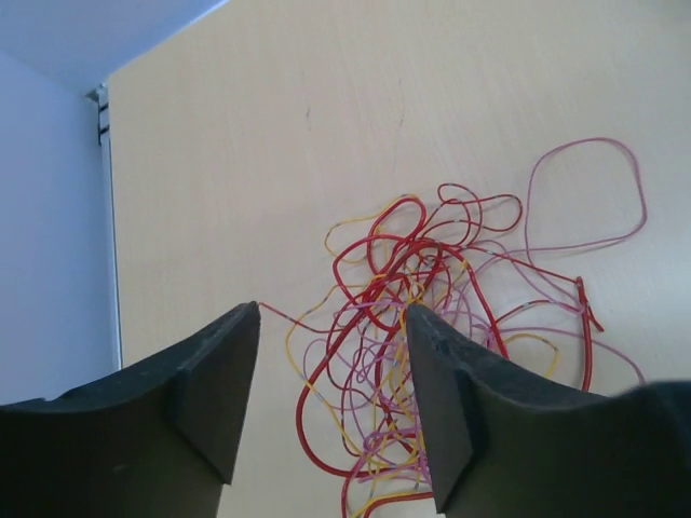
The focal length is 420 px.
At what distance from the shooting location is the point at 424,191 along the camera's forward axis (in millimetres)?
284

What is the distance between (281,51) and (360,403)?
29.2cm

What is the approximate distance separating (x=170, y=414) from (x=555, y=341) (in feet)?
0.720

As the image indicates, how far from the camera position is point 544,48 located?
27.0 cm

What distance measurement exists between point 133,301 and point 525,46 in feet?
1.207

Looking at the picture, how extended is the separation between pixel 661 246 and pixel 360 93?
22.0 centimetres

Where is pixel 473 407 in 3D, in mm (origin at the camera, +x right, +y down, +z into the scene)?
(21, 24, 72)

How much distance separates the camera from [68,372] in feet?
1.200

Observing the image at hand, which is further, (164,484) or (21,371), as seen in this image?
(21,371)

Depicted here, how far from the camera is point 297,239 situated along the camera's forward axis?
0.316 meters

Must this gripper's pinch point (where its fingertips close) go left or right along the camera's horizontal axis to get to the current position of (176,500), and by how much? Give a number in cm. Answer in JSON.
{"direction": "left", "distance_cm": 2.7}

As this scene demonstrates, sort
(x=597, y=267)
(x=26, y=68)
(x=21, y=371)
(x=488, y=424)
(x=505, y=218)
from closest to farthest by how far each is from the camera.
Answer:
1. (x=488, y=424)
2. (x=597, y=267)
3. (x=505, y=218)
4. (x=21, y=371)
5. (x=26, y=68)

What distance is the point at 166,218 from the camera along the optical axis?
37.6 centimetres

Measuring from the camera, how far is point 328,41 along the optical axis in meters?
0.340

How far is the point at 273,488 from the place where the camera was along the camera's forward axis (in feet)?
0.946

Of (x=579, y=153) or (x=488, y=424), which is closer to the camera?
(x=488, y=424)

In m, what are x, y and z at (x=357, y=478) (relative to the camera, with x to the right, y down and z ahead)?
(0.006, 0.135, 0.266)

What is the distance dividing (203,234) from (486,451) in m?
0.327

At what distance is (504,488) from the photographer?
0.064 meters

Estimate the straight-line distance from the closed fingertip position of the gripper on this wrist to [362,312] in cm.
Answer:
13.7

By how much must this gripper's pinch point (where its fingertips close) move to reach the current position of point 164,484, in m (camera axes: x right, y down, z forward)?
(-0.027, 0.023, -0.075)

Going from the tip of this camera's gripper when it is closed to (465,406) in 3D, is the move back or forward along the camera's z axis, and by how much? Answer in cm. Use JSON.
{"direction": "back", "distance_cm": 7.3}

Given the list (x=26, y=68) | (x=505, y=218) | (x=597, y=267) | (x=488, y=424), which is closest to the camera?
(x=488, y=424)

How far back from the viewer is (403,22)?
0.315 meters

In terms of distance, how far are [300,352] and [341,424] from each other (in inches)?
2.22

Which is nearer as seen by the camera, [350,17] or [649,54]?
[649,54]

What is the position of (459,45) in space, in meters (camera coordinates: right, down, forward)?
(0.077, -0.154, 0.294)
